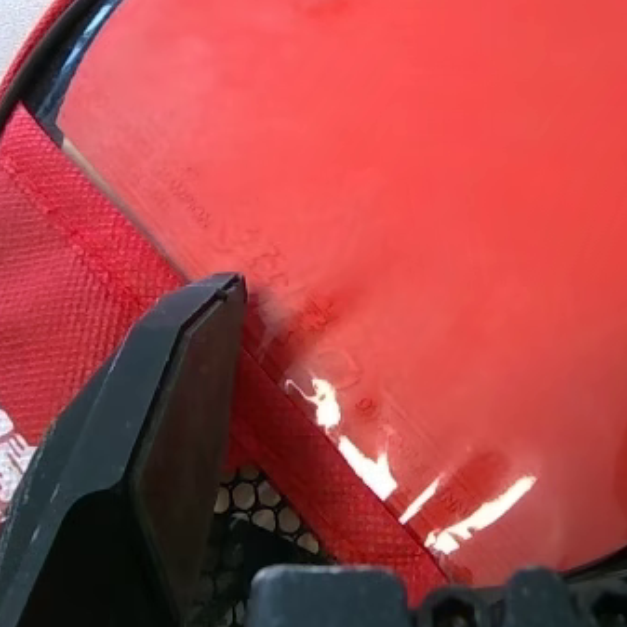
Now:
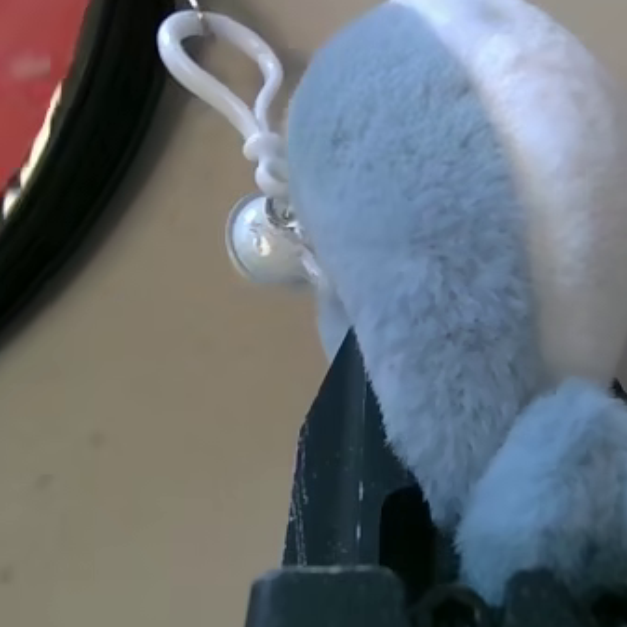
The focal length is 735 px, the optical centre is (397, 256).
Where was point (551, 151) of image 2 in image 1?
out of view
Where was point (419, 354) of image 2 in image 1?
out of view
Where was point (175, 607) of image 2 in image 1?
out of view
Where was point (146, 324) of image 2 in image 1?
out of view
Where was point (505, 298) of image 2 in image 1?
out of view
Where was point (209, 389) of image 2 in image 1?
out of view
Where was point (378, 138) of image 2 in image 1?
out of view
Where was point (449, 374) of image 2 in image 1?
out of view
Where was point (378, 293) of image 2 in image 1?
out of view
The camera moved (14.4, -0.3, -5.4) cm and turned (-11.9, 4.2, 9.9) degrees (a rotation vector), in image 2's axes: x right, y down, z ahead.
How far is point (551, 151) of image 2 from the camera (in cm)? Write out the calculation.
Same point in image 1: out of view, so can't triangulate
Estimated depth ~ 8.2 cm
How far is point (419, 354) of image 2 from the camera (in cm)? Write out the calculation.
Same point in image 1: out of view, so can't triangulate
Estimated depth ~ 8.1 cm
